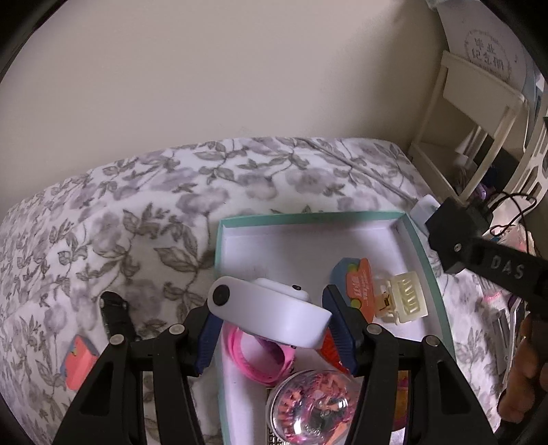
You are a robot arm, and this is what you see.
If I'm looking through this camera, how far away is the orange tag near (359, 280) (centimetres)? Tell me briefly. Somewhere near 18.5 centimetres.
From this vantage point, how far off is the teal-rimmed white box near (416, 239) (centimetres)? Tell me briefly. Around 21.2 centimetres.
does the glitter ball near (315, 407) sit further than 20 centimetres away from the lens No
